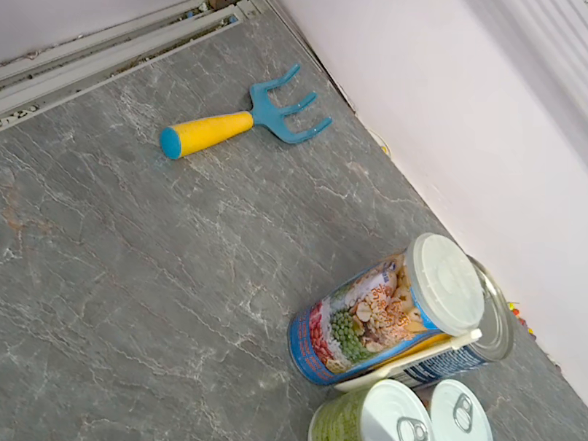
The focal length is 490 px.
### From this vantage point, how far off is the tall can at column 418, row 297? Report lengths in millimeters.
313 mm or so.

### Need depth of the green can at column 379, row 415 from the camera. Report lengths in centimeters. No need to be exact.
It's about 37 cm away.

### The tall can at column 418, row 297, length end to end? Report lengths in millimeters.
It's about 152 mm long.

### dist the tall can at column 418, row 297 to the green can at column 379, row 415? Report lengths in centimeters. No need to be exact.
Looks like 10 cm.

